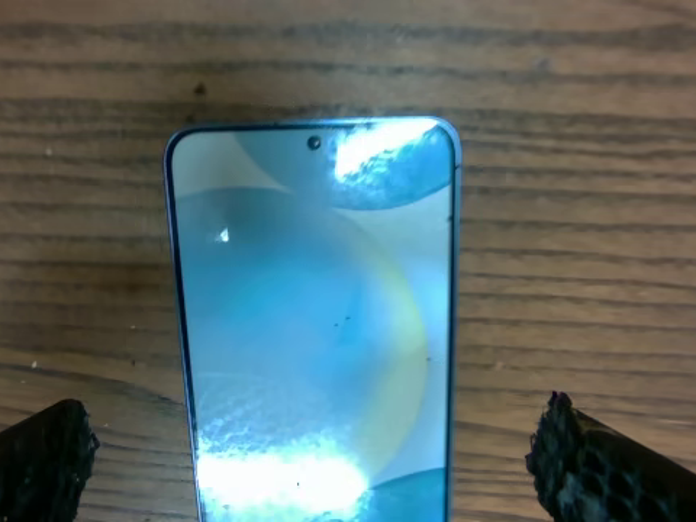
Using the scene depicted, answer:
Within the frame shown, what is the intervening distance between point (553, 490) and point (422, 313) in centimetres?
5.1

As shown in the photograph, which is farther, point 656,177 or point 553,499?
point 656,177

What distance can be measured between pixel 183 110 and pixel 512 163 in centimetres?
9.1

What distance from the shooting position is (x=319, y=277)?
0.407 feet

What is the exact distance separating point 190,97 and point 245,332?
0.206 ft

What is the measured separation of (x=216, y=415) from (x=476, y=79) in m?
0.116

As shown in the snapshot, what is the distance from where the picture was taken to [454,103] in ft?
0.428

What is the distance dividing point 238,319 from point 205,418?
0.030 m

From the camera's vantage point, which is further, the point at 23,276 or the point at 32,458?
the point at 23,276

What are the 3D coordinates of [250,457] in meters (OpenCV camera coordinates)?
(-0.028, 0.056, 0.131)

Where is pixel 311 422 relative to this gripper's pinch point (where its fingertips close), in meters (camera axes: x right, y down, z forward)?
(-0.004, 0.011, 0.037)

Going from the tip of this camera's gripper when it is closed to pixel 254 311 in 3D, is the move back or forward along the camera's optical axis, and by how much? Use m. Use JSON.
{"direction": "forward", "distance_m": 0.028}

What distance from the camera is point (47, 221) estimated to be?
0.119 meters

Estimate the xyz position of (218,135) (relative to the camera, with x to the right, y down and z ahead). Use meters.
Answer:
(-0.032, -0.031, 0.114)

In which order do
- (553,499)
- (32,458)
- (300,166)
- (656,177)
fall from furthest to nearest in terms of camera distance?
1. (656,177)
2. (300,166)
3. (553,499)
4. (32,458)

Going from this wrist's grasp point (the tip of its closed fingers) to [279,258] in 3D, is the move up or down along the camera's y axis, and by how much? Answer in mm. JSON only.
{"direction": "up", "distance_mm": 35}

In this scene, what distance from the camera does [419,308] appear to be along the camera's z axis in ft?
0.426

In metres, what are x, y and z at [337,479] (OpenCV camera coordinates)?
(-0.003, 0.063, 0.136)

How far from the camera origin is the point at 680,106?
0.141 m

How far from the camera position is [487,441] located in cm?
15.2

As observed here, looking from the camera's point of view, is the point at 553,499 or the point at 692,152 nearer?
the point at 553,499

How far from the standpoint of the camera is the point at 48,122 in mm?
115

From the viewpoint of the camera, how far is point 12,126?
0.114 metres

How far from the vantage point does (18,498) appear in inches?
2.84

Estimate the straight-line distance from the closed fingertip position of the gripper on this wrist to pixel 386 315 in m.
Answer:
0.042

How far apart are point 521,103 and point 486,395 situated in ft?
0.285

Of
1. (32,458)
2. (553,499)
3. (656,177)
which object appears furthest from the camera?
(656,177)
